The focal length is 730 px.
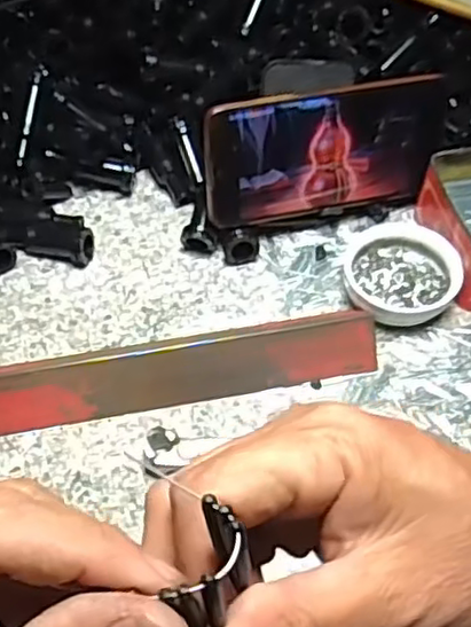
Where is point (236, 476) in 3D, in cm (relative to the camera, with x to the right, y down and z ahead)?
(0.0, 4.0, 17.4)

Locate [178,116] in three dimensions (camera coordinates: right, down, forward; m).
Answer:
(-0.042, -0.137, 0.544)

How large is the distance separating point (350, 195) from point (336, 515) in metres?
0.375

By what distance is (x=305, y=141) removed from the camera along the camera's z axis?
499mm

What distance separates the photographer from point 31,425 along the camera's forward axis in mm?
422

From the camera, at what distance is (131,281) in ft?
1.657

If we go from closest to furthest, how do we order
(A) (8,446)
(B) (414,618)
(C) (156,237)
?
(B) (414,618), (A) (8,446), (C) (156,237)

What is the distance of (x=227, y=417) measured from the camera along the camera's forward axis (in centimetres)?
43.6

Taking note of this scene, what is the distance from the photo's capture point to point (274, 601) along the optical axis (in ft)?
0.532

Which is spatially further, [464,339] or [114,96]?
[114,96]

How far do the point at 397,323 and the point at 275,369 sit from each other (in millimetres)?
84

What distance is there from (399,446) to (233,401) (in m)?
0.269

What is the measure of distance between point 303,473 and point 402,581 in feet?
0.115

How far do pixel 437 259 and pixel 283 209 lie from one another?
10.7 cm

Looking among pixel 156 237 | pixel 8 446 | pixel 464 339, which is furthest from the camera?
pixel 156 237

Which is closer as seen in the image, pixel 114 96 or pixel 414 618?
pixel 414 618

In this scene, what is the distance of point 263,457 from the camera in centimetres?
17.6

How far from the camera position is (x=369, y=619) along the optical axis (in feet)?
0.550

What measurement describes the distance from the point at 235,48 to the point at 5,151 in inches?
7.08

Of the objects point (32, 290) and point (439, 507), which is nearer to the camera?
point (439, 507)

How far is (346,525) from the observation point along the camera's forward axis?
0.591 feet

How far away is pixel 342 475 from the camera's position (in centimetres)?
17.7

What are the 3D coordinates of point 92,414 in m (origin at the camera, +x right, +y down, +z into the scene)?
(-0.086, 0.061, 0.428)
